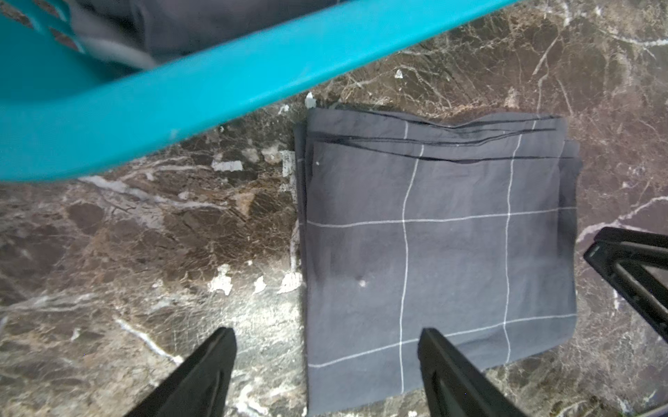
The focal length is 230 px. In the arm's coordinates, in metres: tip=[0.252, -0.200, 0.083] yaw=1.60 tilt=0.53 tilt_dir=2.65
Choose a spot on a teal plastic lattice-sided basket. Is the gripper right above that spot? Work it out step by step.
Teal plastic lattice-sided basket: pixel (82, 119)
Spot straight below the gripper: (300, 284)
Gap right in the image ≈ -0.058 m
Gap up in the image ≈ 0.068 m
Image right, in the arm's axes = (cos(yaw), sin(yaw)) = (cos(1.60), sin(1.60)) = (-0.029, 1.000)
Image up, in the arm's axes = (-sin(yaw), cos(yaw)) = (-1.000, -0.029)
Move = gap right · image right + gap up · image up = -0.058 · (-0.029, 1.000) + 0.068 · (-1.000, -0.029) = (-0.066, -0.060) m
New position = tip + move = (0.252, -0.200) + (-0.066, -0.060) = (0.186, -0.260) m
Length of the move = √((-0.066)² + (-0.060)²) = 0.089 m
Lined up (within 0.02 m)? 0.089 ≥ 0.02, so no
